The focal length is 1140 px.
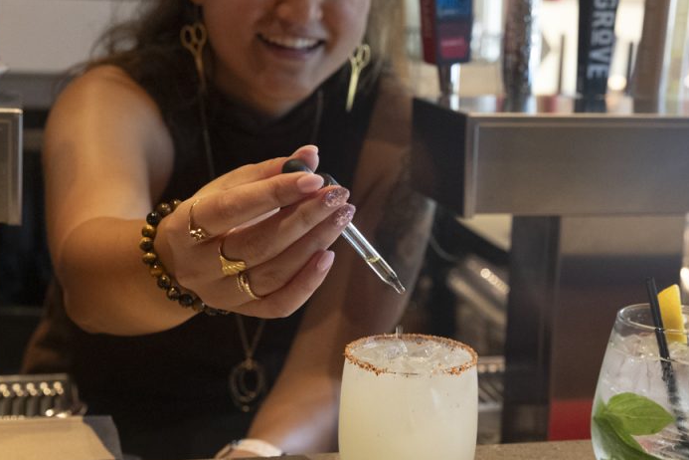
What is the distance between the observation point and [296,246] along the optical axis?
0.79 metres

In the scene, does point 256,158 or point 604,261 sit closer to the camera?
point 604,261

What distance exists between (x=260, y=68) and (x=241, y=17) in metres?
0.07

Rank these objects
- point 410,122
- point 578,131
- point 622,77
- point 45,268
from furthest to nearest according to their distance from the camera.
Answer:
1. point 622,77
2. point 45,268
3. point 410,122
4. point 578,131

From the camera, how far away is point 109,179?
120cm

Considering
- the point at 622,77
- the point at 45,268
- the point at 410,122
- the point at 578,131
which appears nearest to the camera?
the point at 578,131

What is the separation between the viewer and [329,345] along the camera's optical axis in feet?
4.66

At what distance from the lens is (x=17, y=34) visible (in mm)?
4306

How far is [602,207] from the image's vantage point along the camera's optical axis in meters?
1.14

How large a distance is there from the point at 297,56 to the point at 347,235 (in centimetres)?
63

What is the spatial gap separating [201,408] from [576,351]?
0.53 meters

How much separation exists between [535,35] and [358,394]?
0.61m

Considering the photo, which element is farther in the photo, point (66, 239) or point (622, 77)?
point (622, 77)

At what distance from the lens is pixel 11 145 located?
1.03 m

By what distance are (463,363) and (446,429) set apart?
0.16ft

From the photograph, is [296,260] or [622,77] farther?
[622,77]

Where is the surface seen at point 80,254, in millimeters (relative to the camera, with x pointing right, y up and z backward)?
(-253, -23, -1102)

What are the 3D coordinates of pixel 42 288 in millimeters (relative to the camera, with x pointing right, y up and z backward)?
(-859, -165, -3284)

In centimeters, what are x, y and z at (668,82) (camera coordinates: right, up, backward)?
(36, 17, -127)

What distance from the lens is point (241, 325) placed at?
152 cm

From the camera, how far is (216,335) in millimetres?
1531

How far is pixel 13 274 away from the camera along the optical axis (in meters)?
3.23

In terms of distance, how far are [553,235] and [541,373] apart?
157mm
